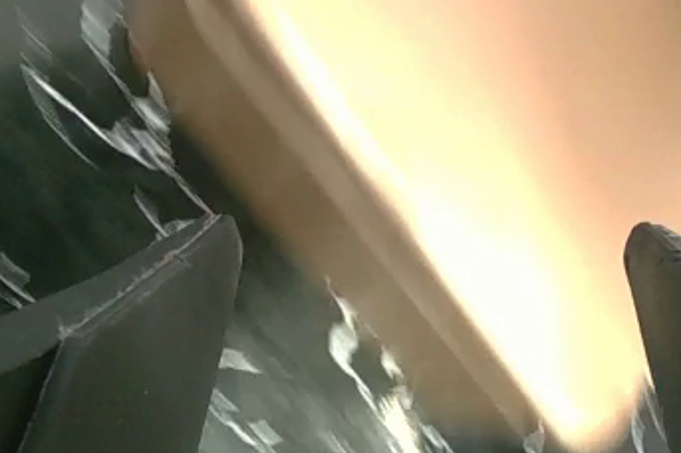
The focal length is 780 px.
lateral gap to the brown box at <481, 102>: Right 0.5 in
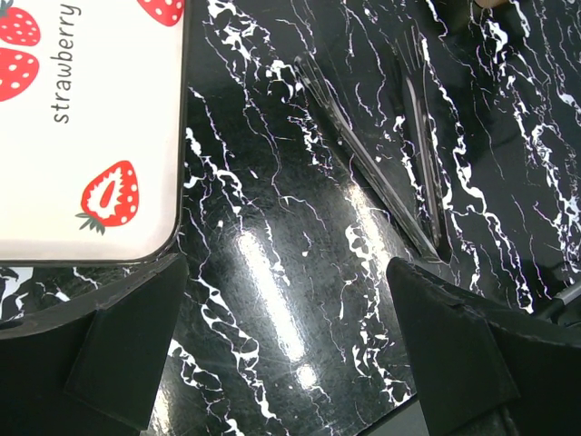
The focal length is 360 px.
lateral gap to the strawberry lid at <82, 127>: Left 7.2 in
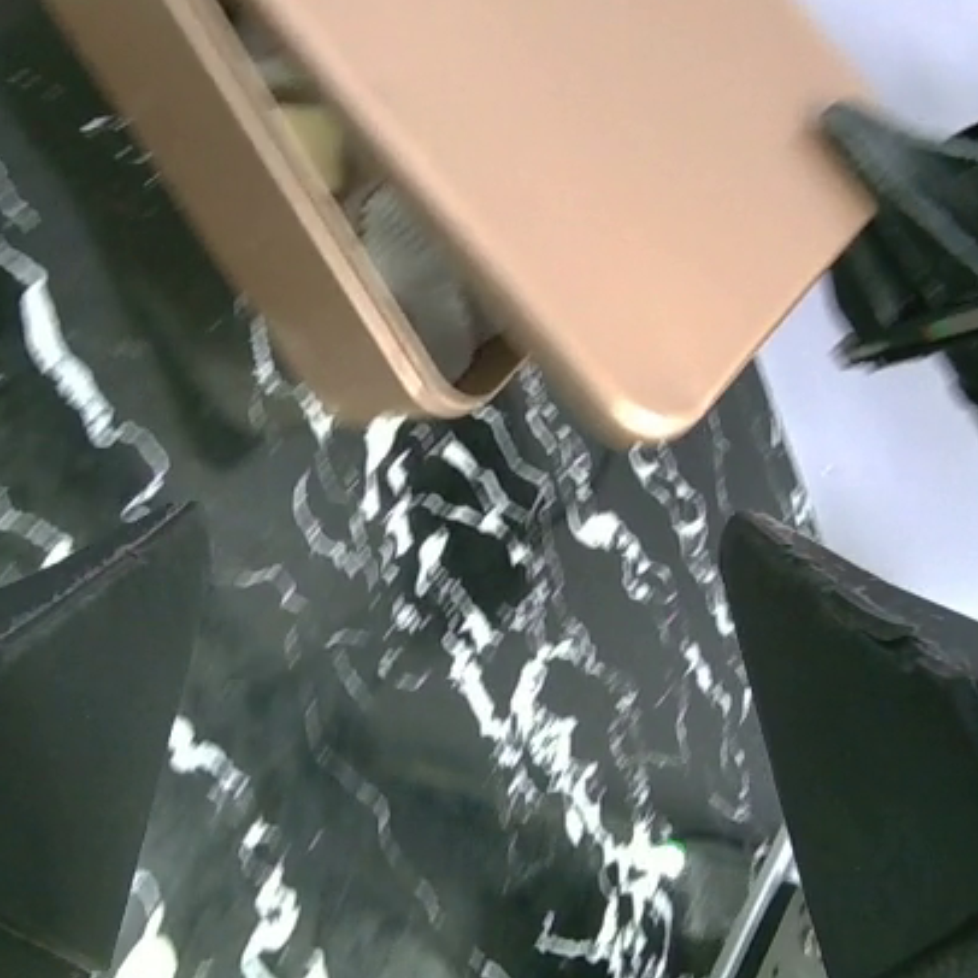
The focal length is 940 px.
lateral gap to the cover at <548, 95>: Right 0.8 in
